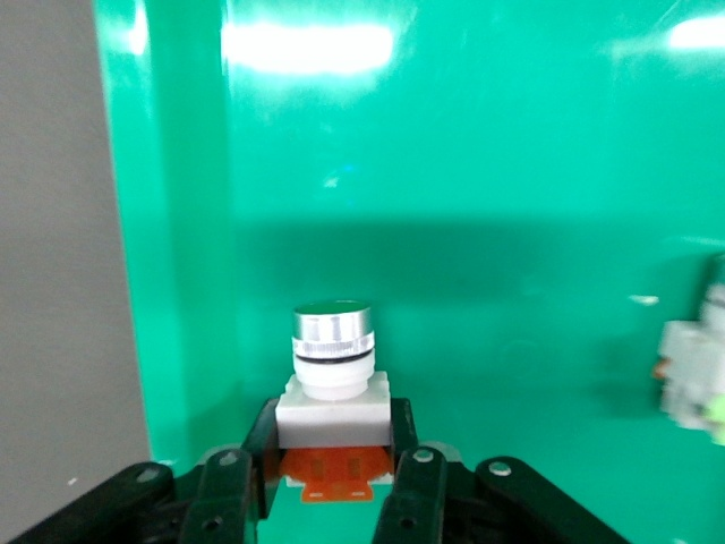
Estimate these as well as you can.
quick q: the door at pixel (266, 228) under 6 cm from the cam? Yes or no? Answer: I don't see the door anywhere in the frame.
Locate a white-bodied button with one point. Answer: (334, 380)
